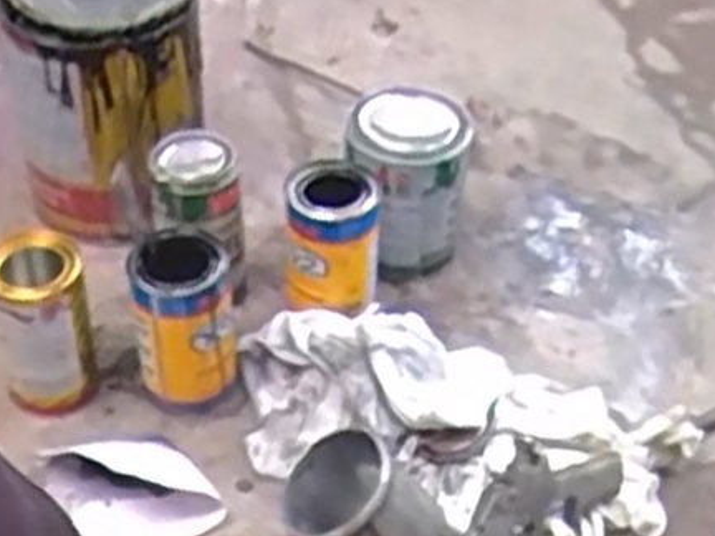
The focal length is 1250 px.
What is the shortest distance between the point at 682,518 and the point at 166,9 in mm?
554

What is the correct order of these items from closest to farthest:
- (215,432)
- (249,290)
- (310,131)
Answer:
1. (215,432)
2. (249,290)
3. (310,131)

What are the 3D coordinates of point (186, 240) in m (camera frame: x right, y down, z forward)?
(-0.124, -0.019, 0.910)

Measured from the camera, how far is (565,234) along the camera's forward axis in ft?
3.639

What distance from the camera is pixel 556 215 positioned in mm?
1132

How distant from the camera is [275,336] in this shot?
976 mm

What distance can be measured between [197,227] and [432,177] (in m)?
0.192

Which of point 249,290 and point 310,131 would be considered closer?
point 249,290

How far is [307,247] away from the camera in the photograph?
3.178 feet

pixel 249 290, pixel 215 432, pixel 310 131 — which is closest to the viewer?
pixel 215 432

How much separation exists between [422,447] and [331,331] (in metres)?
0.117

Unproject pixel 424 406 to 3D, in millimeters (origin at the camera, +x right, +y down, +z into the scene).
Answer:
(49, 100, 901)

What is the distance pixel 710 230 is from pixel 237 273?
16.64 inches

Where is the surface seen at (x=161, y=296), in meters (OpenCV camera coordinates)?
(-0.137, 0.021, 0.876)

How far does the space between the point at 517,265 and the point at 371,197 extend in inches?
7.40

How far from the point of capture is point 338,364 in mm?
928

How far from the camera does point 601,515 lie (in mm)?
863

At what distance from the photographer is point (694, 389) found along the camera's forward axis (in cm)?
97.7

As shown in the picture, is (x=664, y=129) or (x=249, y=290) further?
(x=664, y=129)

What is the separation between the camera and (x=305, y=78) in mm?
1287

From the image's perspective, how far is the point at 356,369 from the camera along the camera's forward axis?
36.03 inches

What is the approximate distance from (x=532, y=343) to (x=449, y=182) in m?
0.146
